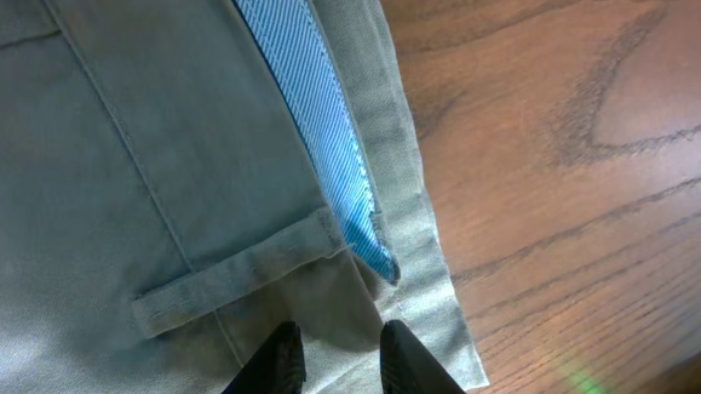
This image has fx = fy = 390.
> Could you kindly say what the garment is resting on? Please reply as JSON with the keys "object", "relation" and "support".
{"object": "garment", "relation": "on", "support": "brown wood-grain surface"}
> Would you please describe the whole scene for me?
A greyish-green garment with stitched seams lies on a brown surface with a wood-grain pattern. A strip of blue and white striped fabric shows along its edge. Two dark gripper tips are visible at the bottom, and there is a faint green glow in the lower right.
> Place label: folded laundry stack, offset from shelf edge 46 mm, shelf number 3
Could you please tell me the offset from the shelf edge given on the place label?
The offset from the shelf edge is 46 mm.
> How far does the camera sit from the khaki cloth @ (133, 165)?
3.7 in
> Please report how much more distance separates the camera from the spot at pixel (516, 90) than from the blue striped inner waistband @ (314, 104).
1.0 in
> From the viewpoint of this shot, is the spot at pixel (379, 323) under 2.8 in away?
No
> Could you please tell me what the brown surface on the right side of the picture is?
A wood-grain tabletop or similar surface
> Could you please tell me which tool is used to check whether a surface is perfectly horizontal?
A spirit level
